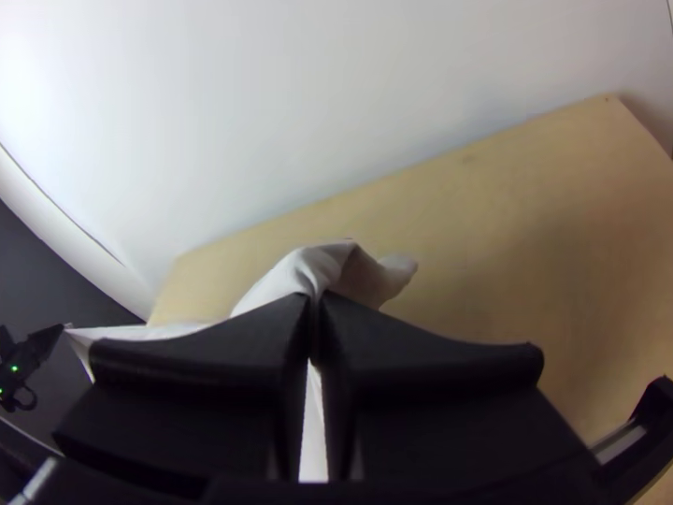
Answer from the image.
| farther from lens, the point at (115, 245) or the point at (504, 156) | the point at (115, 245) |
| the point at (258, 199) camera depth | 73.0 centimeters |
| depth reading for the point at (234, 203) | 75.0 centimeters |
